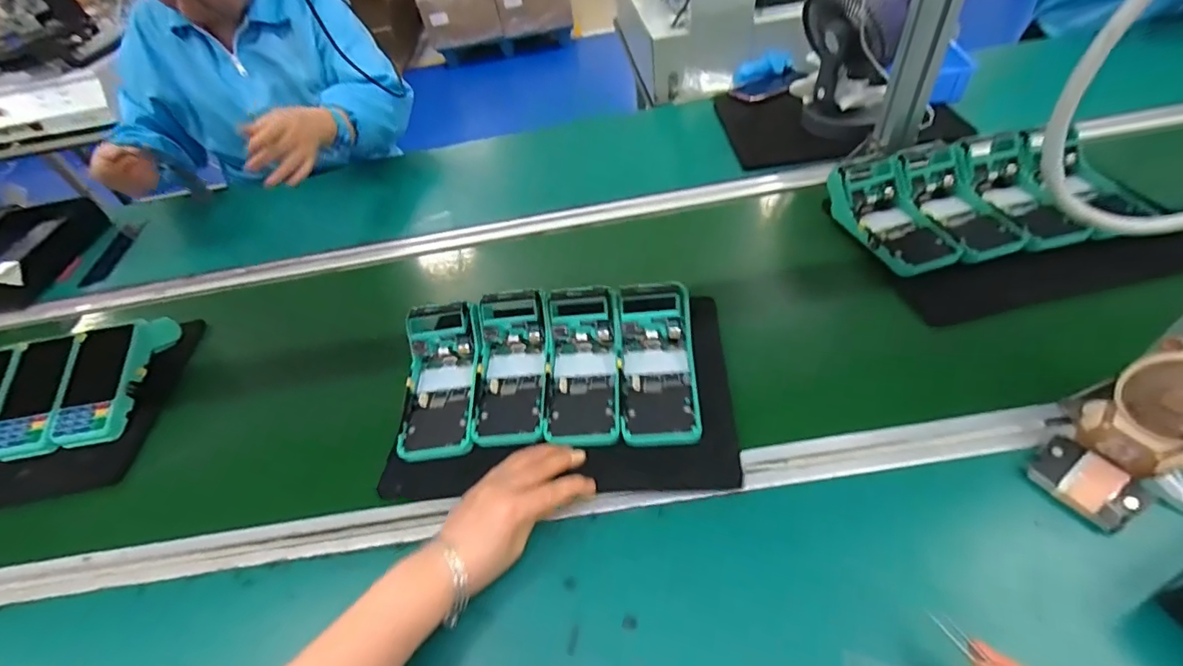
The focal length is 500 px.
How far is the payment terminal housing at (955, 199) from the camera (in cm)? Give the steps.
Edge pixels: (914, 147), (995, 258)
Real size ~ 17.2 cm
Size in pixels = sqrt((995 - 914)**2 + (258 - 147)**2) = 137 px
Depth = focal length * real size / size in pixels = 500 * 17.2 / 137 = 62.8 cm
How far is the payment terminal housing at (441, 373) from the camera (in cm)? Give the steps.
Edge pixels: (441, 305), (433, 460)
Real size ~ 16.9 cm
Size in pixels = sqrt((441 - 433)**2 + (460 - 305)**2) = 155 px
Depth = focal length * real size / size in pixels = 500 * 16.9 / 155 = 54.5 cm
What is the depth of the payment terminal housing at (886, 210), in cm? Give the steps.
Edge pixels: (845, 162), (925, 272)
Real size ~ 16.8 cm
Size in pixels = sqrt((925 - 845)**2 + (272 - 162)**2) = 136 px
Depth = focal length * real size / size in pixels = 500 * 16.8 / 136 = 61.8 cm
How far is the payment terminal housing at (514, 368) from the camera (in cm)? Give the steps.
Edge pixels: (514, 291), (508, 446)
Real size ~ 16.8 cm
Size in pixels = sqrt((514 - 508)**2 + (446 - 291)**2) = 155 px
Depth = focal length * real size / size in pixels = 500 * 16.8 / 155 = 54.2 cm
